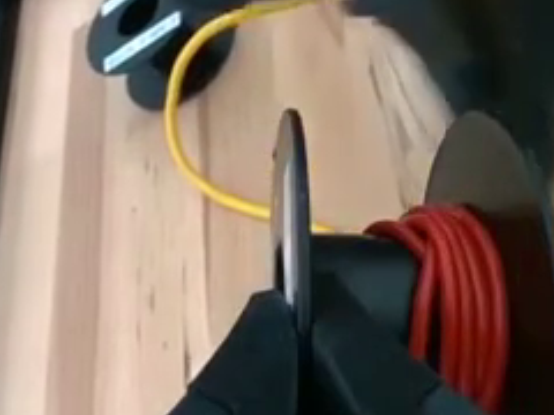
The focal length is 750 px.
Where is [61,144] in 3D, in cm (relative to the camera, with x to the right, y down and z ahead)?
(-11.8, -3.5, 40.0)

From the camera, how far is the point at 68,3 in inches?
18.15

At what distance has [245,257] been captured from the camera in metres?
0.302

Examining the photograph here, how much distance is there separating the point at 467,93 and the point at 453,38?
0.053ft

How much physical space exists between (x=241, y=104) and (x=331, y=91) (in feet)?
0.151

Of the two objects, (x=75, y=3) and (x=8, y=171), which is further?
(x=75, y=3)

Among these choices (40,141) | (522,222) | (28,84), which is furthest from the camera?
(28,84)

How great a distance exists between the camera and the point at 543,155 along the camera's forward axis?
0.200 m

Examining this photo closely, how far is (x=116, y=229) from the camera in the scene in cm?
34.8

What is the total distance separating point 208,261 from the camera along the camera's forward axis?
31.0 centimetres

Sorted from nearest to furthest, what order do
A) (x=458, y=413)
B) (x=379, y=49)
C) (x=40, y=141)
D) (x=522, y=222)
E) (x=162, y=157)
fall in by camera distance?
1. (x=458, y=413)
2. (x=522, y=222)
3. (x=379, y=49)
4. (x=162, y=157)
5. (x=40, y=141)

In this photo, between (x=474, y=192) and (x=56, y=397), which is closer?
(x=474, y=192)

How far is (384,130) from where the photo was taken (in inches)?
11.54

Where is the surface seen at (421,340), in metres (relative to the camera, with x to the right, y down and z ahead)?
(0.022, 0.020, 0.115)

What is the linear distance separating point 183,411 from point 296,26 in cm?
29.7

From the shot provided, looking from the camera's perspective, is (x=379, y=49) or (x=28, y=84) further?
(x=28, y=84)

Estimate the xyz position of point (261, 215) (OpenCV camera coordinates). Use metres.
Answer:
(-0.007, 0.003, 0.303)

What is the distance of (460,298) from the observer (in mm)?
117

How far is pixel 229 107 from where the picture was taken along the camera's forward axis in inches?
13.56

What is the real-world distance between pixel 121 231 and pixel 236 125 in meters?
0.073

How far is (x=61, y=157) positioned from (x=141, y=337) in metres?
0.130

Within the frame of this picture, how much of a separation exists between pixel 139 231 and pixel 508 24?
20.1 centimetres

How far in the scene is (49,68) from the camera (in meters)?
0.441
